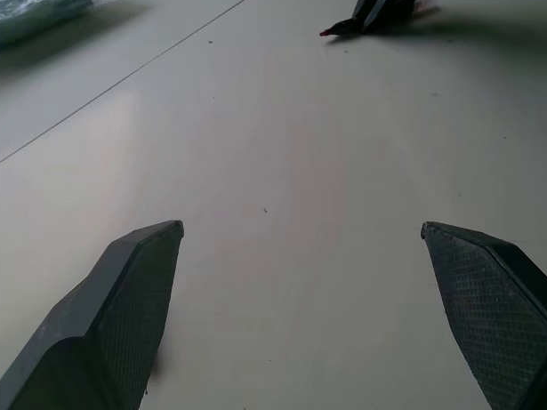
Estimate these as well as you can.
closer one (the spot at (217,160), the spot at (173,101)): the spot at (217,160)
camera-to-spot at (176,348) distance: 149 millimeters
camera-to-spot at (76,301) distance: 61 millimeters
measured depth of the spot at (159,321): 83 millimeters
the spot at (153,152) observed depth: 218 millimeters
the spot at (167,273) distance from the spot at (217,160): 130 millimeters
viewer distance to the spot at (167,273): 90 millimeters
